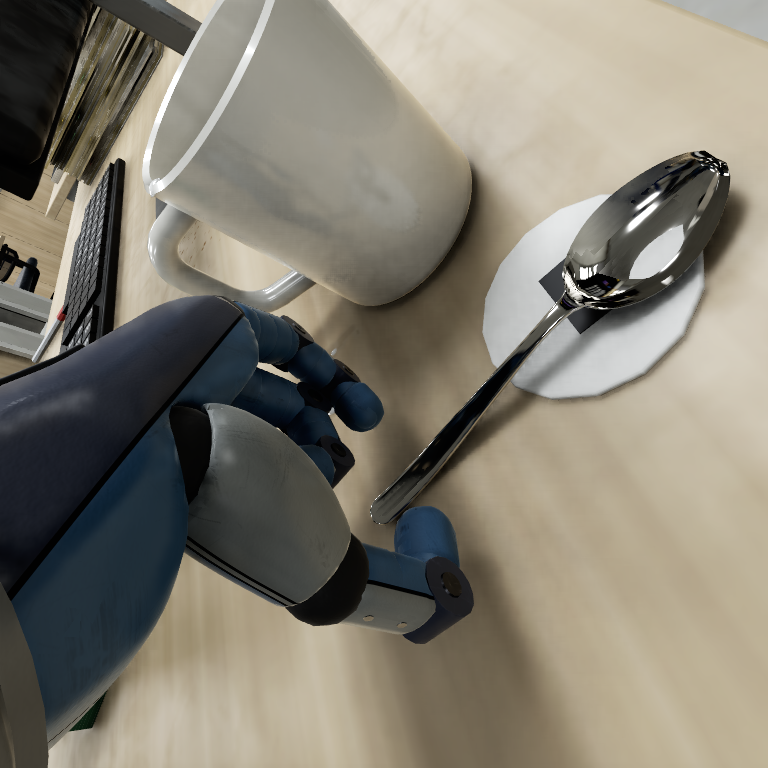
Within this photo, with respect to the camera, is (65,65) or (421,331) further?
(65,65)

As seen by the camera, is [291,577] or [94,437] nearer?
[94,437]

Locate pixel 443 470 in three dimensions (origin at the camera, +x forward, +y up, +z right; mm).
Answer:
(158, -28, 19)

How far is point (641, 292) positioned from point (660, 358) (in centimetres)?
1.8

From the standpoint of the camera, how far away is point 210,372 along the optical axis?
0.092 metres

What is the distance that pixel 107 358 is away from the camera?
0.078m

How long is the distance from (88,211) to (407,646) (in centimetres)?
81.2

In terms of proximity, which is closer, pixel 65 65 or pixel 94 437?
pixel 94 437

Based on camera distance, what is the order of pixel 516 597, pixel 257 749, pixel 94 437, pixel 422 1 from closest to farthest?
pixel 94 437 < pixel 516 597 < pixel 257 749 < pixel 422 1

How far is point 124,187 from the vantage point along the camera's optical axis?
69.6cm

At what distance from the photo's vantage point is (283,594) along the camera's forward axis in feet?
0.285

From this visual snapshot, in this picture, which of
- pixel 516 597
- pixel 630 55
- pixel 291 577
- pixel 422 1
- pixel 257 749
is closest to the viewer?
pixel 291 577

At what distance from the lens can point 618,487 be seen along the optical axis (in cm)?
12.0

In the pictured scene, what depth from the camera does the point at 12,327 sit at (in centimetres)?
294.5

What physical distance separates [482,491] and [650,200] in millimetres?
91

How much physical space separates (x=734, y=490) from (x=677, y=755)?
5.4 cm

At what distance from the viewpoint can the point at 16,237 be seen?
16.070 feet

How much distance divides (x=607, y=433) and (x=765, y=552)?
3.9 cm

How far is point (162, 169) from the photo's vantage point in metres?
0.172

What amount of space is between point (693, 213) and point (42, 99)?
0.336m

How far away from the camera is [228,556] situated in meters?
0.080

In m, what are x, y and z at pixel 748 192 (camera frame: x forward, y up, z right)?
(0.119, 0.046, 0.088)

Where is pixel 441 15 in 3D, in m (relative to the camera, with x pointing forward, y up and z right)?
(0.243, 0.182, 0.028)
